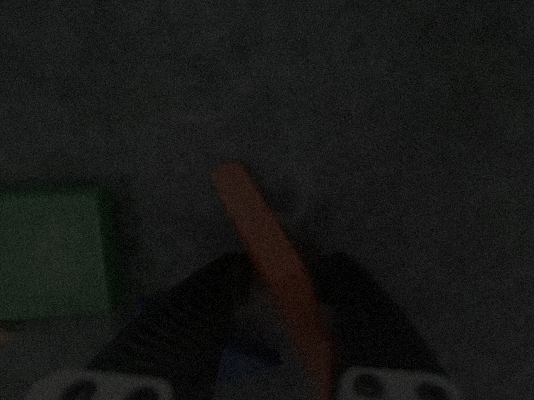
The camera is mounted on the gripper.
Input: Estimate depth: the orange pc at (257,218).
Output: approximately 0.106m
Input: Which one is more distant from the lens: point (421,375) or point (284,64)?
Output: point (284,64)
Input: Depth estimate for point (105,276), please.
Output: approximately 0.104m
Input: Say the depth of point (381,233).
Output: approximately 0.121m
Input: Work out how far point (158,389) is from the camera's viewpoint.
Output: approximately 0.072m
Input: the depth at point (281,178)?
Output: approximately 0.112m
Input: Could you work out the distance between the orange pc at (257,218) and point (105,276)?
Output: approximately 0.045m
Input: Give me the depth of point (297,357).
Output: approximately 0.129m
